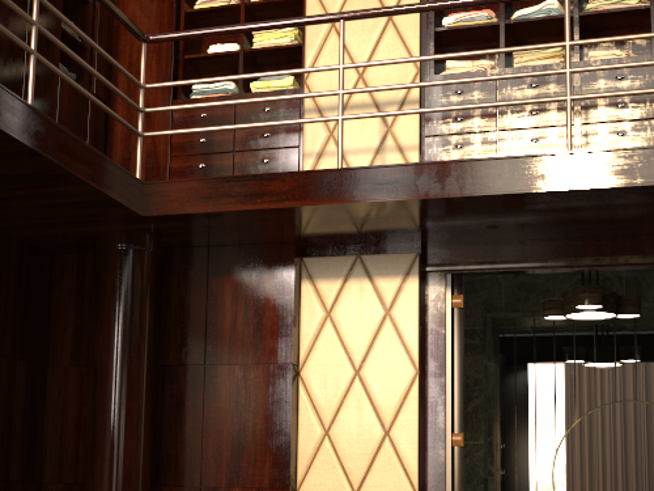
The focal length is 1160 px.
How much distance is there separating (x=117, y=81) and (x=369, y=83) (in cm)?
145

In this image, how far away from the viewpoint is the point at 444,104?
5.93 meters

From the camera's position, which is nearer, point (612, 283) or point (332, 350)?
point (332, 350)

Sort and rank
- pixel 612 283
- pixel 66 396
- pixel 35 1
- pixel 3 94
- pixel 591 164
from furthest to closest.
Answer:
pixel 612 283
pixel 66 396
pixel 591 164
pixel 35 1
pixel 3 94

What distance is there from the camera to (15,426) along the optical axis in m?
5.63

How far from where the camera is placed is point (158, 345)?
5.86 metres

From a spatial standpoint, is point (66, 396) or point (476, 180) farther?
point (66, 396)

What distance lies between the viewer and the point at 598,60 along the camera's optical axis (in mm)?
5796

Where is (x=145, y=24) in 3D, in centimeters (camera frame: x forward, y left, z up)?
(646, 101, 123)

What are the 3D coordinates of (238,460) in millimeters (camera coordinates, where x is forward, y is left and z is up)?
(5620, 431, -1051)

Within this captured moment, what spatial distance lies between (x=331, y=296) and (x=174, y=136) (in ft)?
4.23

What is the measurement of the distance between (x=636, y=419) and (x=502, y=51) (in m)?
2.99

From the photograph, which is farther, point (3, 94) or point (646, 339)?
point (646, 339)

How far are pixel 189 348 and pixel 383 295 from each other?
1.02 m

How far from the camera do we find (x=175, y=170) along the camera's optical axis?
623 cm

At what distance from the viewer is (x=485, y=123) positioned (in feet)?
19.2

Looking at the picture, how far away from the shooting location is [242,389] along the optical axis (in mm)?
5699

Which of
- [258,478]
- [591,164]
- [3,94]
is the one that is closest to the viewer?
[3,94]

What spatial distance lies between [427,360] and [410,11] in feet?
5.48

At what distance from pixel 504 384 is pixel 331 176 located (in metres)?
2.77

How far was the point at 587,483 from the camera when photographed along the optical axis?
7130 mm

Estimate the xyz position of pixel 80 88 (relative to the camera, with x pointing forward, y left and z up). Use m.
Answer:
(4.86, 1.04, 0.66)

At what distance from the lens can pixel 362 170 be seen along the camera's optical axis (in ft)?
16.7
